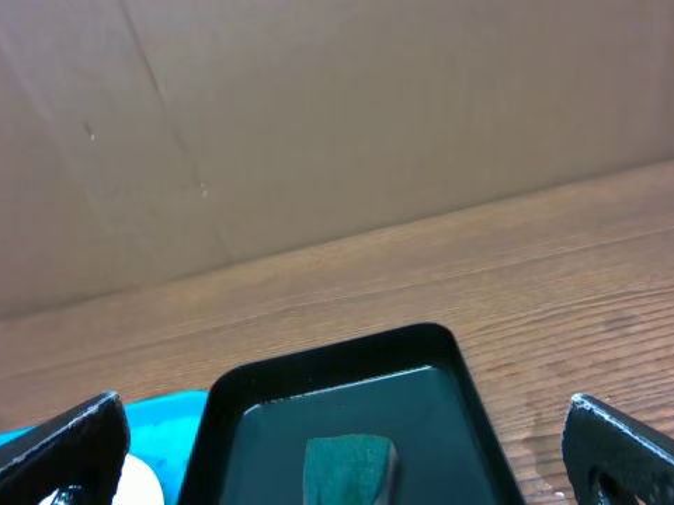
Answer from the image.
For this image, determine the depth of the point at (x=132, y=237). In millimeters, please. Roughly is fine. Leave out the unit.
634
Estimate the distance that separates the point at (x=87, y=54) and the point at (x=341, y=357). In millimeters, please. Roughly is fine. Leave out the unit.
454
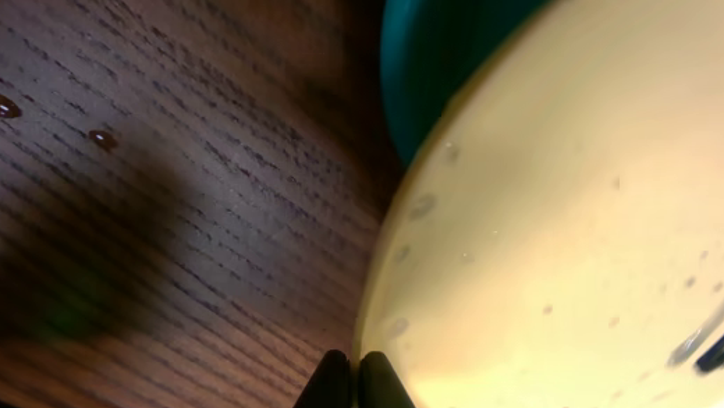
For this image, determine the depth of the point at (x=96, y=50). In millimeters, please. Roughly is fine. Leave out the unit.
90
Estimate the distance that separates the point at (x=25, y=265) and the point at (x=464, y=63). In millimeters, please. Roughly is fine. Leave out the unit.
115
